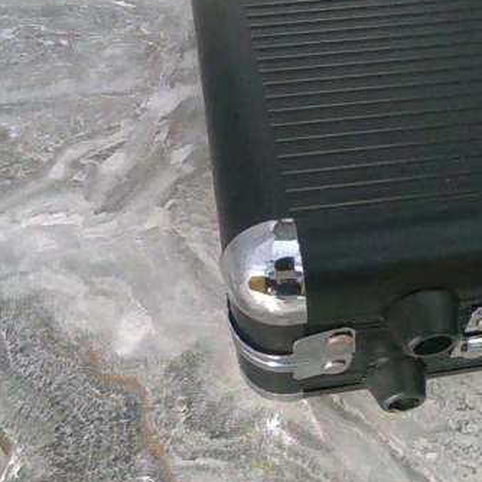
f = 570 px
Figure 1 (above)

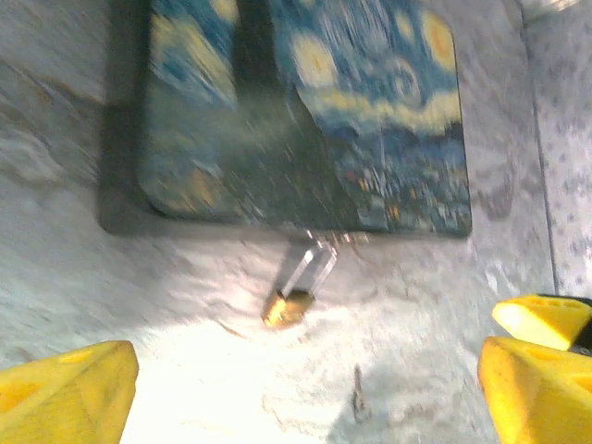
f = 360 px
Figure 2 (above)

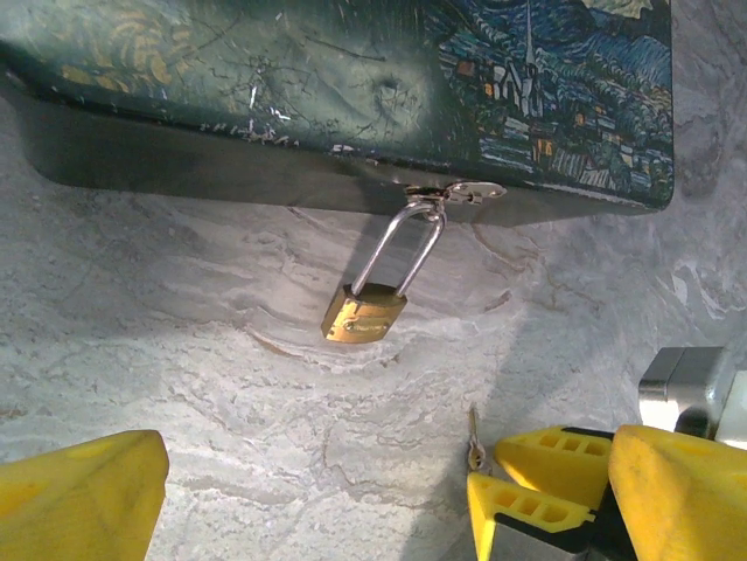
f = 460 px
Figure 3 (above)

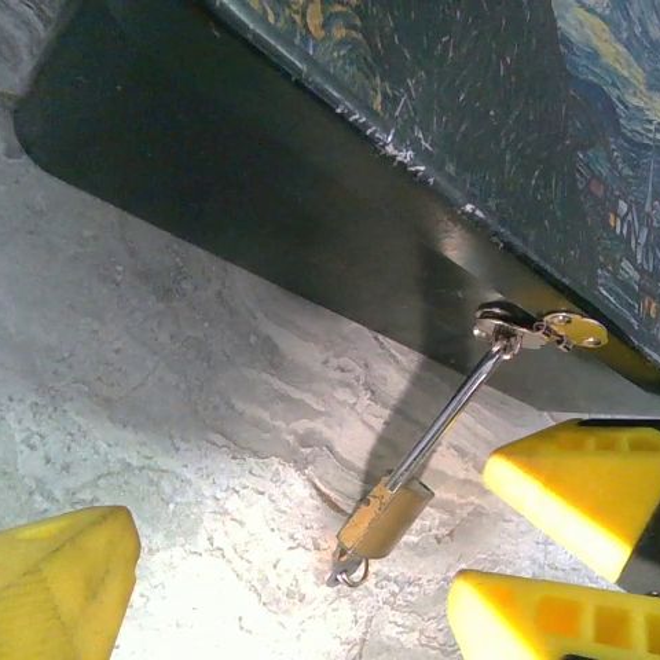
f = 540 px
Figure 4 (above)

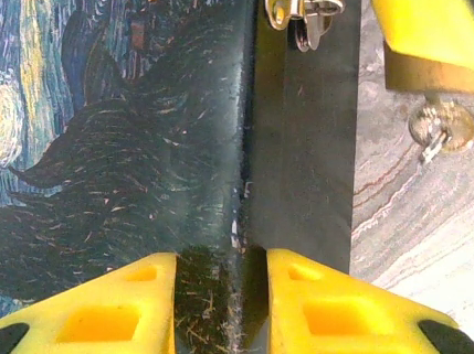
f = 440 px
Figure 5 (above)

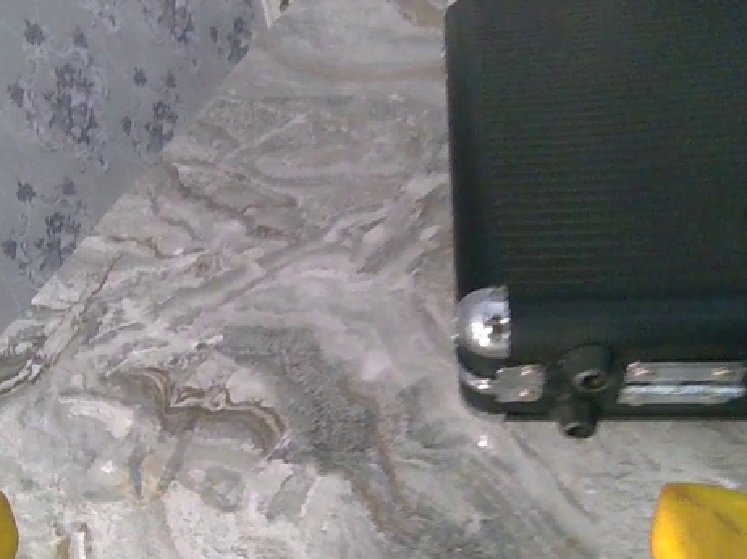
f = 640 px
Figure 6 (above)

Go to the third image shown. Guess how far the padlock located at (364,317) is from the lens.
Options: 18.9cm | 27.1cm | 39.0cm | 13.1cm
18.9cm
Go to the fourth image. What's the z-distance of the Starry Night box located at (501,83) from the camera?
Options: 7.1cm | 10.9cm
10.9cm
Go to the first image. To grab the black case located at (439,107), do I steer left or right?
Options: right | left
right
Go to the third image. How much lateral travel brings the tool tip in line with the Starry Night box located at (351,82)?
0.9cm left
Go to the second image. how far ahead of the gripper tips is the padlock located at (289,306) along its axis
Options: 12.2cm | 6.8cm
12.2cm
